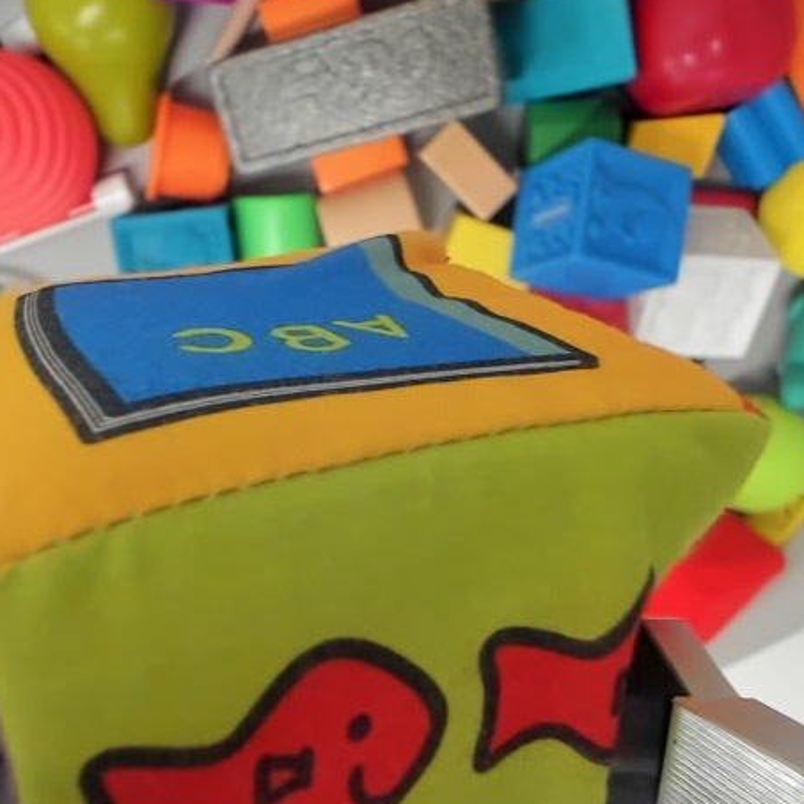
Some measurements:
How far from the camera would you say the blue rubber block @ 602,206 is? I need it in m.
~0.388 metres

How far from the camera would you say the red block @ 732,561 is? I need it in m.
~0.452 metres

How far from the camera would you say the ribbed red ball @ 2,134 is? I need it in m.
~0.390 metres

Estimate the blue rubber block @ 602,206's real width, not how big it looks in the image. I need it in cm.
~7.6 centimetres

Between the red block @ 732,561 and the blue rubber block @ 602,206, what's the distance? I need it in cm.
~19.4 centimetres

